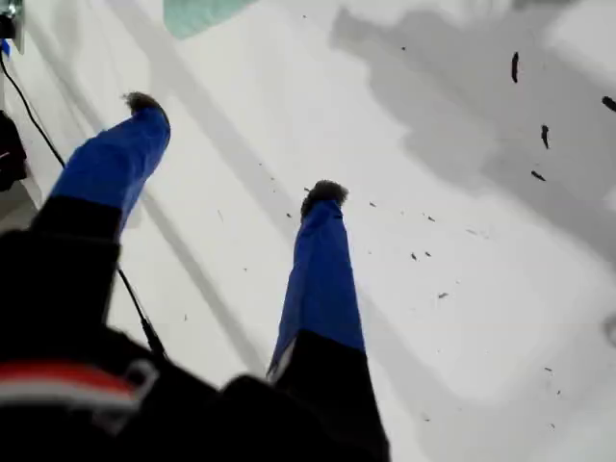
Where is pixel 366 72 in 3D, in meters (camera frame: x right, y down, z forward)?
(0.028, -0.073, 0.219)

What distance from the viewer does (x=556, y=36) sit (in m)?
0.164

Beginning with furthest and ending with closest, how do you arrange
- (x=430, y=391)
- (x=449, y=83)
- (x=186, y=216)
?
(x=186, y=216), (x=430, y=391), (x=449, y=83)

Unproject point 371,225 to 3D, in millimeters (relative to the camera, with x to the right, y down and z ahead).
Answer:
(35, -3, 253)

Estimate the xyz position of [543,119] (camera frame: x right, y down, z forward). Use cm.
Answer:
(8.9, -4.2, 17.9)

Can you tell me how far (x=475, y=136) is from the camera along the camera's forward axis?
0.199m

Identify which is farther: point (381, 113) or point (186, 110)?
point (186, 110)

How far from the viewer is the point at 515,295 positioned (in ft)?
0.707

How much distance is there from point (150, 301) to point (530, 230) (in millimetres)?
413

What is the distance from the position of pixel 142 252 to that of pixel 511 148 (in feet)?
1.261

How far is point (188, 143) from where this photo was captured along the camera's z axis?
34.4cm

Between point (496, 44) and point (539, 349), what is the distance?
0.444 feet

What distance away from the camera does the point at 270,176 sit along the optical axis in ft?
0.957

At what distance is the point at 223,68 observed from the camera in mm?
283

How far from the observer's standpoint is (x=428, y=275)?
0.242m

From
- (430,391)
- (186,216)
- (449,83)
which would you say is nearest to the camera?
(449,83)

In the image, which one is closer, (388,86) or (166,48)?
(388,86)

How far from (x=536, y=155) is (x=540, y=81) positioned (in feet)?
0.092

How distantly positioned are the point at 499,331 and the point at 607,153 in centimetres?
9.8

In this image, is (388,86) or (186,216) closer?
(388,86)

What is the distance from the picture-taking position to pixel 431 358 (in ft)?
0.860

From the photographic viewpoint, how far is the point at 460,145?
205 millimetres

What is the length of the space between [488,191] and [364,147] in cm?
6.4
